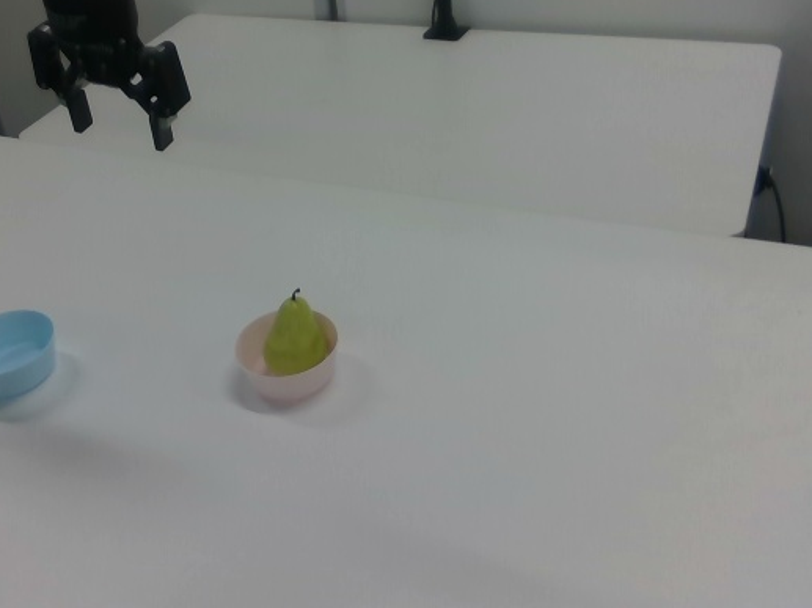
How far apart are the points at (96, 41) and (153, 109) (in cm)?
7.9
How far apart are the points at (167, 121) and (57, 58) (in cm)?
12.2
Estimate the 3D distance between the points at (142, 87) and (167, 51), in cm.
4.5
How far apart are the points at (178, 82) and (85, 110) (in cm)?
12.3
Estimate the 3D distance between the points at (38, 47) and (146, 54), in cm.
11.4
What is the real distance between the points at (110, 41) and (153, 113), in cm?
7.6
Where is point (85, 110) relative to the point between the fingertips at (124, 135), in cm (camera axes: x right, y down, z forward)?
-3.9, -2.5, 0.9
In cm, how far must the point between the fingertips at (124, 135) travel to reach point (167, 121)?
6.0
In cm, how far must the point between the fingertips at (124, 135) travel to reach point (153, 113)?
6.6
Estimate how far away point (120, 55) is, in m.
0.822
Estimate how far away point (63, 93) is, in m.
0.882
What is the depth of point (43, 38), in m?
0.855
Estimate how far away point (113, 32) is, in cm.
80.0
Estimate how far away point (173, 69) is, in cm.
82.5
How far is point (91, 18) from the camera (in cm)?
78.5
